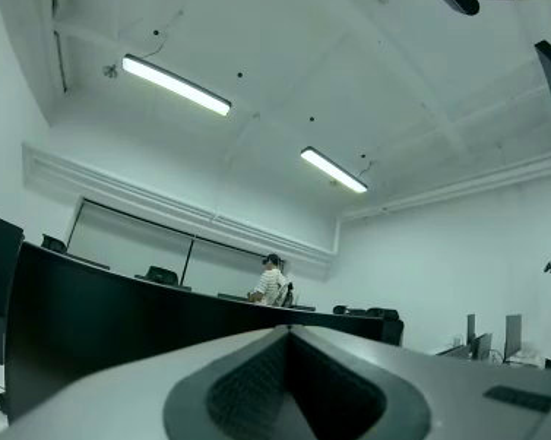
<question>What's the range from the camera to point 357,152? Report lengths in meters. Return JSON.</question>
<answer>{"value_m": 3.28}</answer>
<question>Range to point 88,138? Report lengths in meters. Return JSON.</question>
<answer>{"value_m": 2.62}</answer>
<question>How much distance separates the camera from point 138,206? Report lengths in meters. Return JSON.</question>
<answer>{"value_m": 2.86}</answer>
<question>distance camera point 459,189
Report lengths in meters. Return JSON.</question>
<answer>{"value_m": 2.57}</answer>
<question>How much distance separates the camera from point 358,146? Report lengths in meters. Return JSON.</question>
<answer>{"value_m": 3.16}</answer>
